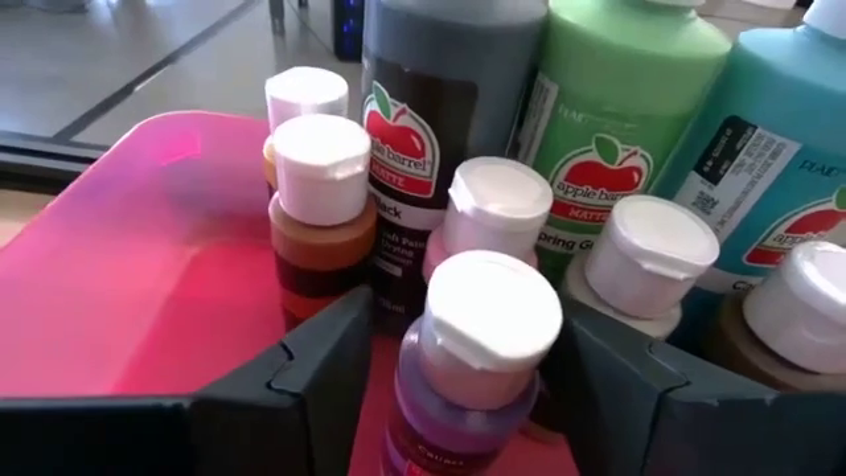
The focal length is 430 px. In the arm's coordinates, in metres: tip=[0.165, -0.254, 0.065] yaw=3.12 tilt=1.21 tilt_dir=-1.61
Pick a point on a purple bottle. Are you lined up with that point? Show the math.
Purple bottle: at (471, 364)
Going straight down, the gripper lands at: (462, 306)
Gap right in the image ~ -0.002 m
Gap up in the image ~ -0.028 m
Image right, in the arm's axes = (cos(yaw), sin(yaw)) = (cos(3.12), sin(3.12)) = (-1.000, 0.022)
Image up, in the arm's axes = (-sin(yaw), cos(yaw)) = (-0.022, -1.000)
Move = gap right * image right + gap up * image up = -0.002 * (-1.000, 0.022) + (-0.028) * (-0.022, -1.000) = (0.003, 0.028) m
Target = tip + move = (0.165, -0.254) + (0.003, 0.028) = (0.168, -0.226) m
Length of the move = sqrt(0.003**2 + 0.028**2) = 0.028 m
Lined up (within 0.02 m)? 0.028 >= 0.02, so no
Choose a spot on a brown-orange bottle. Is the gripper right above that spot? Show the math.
Brown-orange bottle: at (321, 210)
Going straight down, the gripper lands at: (462, 306)
Gap right in the image ~ -0.039 m
Gap up in the image ~ 0.024 m
Image right, in the arm's axes = (cos(yaw), sin(yaw)) = (cos(3.12), sin(3.12)) = (-1.000, 0.022)
Image up, in the arm's axes = (-sin(yaw), cos(yaw)) = (-0.022, -1.000)
Move = gap right * image right + gap up * image up = -0.039 * (-1.000, 0.022) + 0.024 * (-0.022, -1.000) = (0.038, -0.025) m
Target = tip + move = (0.165, -0.254) + (0.038, -0.025) = (0.203, -0.279) m
Length of the move = sqrt(0.038**2 + (-0.025)**2) = 0.045 m
Lined up (within 0.02 m)? 0.045 >= 0.02, so no
